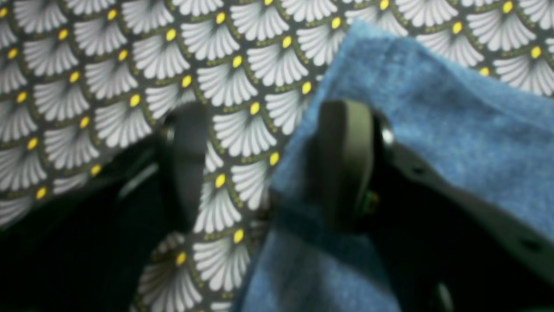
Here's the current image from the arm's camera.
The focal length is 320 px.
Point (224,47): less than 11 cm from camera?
No.

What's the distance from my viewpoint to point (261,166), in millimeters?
156 mm.

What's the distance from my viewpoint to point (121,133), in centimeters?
15.9 cm.

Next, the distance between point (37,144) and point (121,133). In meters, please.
0.044 m.

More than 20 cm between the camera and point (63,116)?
No.

